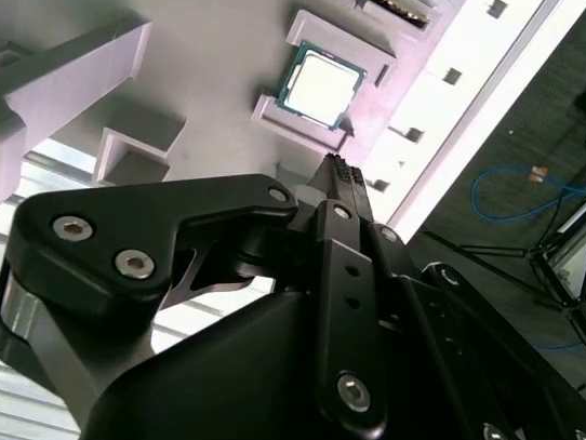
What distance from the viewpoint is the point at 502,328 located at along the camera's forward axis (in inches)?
4.14

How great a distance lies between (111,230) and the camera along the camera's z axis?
0.079m

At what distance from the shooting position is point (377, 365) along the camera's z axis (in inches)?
2.86

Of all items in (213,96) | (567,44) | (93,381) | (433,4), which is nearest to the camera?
(93,381)

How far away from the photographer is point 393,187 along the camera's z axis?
0.282 m

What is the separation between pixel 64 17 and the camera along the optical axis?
0.225 meters

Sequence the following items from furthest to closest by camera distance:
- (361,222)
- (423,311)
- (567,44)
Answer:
(567,44), (361,222), (423,311)

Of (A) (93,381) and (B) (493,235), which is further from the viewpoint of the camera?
(B) (493,235)

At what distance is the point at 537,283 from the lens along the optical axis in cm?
135.4

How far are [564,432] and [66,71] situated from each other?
0.181 m

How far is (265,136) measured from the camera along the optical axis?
0.845ft

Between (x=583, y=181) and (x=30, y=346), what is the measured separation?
144.4cm

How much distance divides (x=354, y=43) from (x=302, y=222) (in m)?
0.136

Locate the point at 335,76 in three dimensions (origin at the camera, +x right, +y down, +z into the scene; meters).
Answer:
(0.022, -0.076, 0.222)

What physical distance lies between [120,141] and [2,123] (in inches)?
4.86

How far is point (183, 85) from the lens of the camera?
9.53 inches

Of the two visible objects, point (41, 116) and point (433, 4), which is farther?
point (433, 4)

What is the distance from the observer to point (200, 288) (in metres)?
0.108

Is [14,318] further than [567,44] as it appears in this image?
No

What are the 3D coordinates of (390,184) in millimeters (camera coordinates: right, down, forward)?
(65, -24, 281)

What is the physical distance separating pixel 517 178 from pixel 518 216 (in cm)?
13.9

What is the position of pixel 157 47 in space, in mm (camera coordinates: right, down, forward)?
(-73, -94, 231)

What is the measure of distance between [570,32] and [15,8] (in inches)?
46.01
